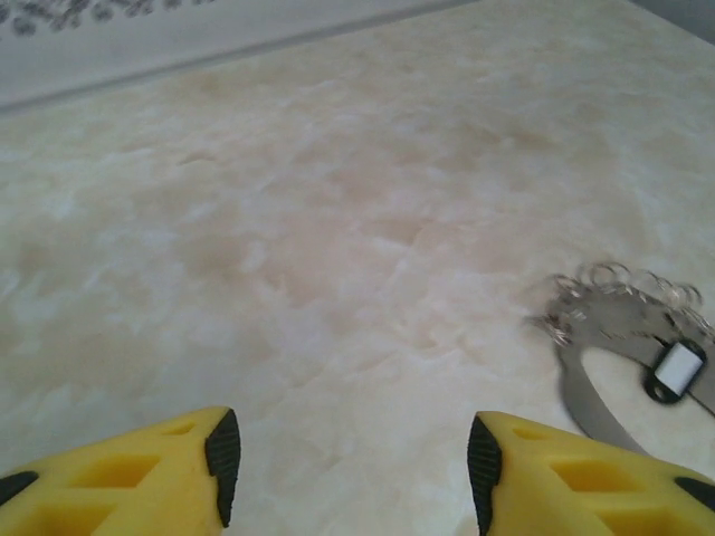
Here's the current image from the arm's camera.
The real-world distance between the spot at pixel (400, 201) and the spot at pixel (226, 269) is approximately 135 mm.
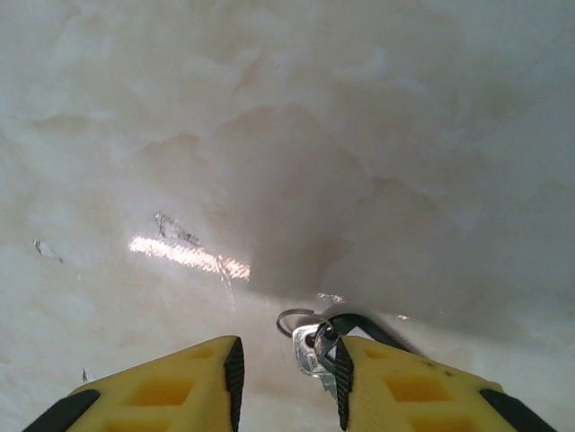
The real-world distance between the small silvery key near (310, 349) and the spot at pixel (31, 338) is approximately 113 mm.
